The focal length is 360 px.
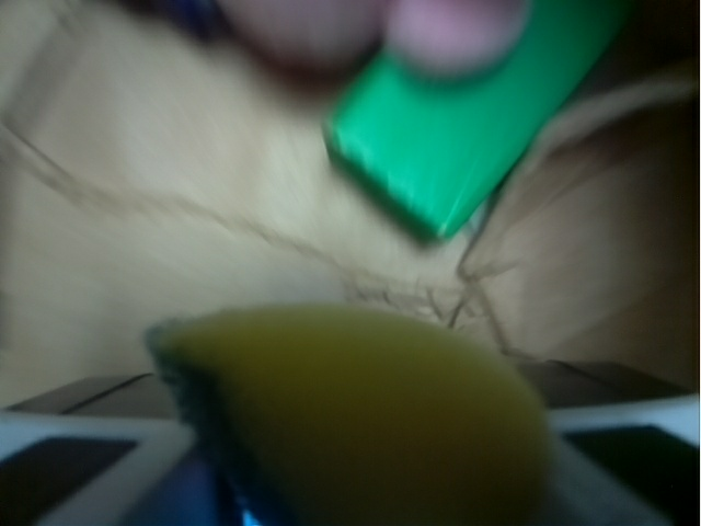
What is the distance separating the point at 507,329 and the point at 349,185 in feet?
0.15

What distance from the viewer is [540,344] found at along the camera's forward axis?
0.08 metres

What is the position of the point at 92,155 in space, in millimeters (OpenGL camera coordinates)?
(-54, 25, -78)

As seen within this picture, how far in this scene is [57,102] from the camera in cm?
7.6

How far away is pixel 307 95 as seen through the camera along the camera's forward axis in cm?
7.7

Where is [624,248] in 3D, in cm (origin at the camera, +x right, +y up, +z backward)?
(6.3, 0.4, -7.4)

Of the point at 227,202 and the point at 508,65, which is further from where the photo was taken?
the point at 227,202

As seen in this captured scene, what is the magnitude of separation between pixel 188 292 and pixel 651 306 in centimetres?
10.2

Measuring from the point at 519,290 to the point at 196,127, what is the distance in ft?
0.26

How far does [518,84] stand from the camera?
59 mm

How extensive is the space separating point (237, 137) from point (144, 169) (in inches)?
0.86

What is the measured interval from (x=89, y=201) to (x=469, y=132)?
0.08 m

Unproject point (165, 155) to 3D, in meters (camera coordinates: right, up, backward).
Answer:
(-0.037, 0.025, -0.078)

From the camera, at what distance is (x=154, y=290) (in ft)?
0.26

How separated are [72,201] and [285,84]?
0.05 meters

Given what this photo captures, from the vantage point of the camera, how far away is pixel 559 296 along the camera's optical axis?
0.08 m

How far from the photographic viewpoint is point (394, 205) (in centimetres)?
6.9

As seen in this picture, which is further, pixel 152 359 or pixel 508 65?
pixel 152 359

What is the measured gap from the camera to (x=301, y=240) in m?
0.08

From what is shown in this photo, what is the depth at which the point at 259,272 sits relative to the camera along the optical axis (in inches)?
3.13
